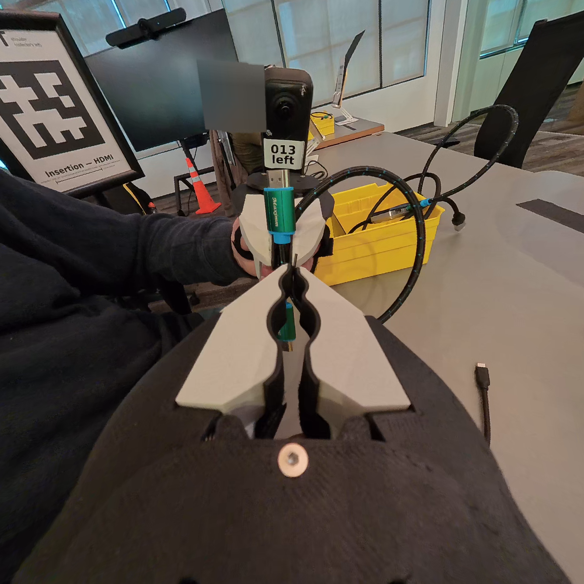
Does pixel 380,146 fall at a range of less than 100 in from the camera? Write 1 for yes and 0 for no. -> 1
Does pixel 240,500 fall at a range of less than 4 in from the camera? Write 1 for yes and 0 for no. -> 1
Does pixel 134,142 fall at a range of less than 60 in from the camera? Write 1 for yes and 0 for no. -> 0
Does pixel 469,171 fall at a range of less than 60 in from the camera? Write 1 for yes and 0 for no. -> 1
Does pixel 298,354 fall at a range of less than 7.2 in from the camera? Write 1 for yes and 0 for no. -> 0
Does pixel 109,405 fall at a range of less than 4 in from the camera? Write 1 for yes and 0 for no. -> 0
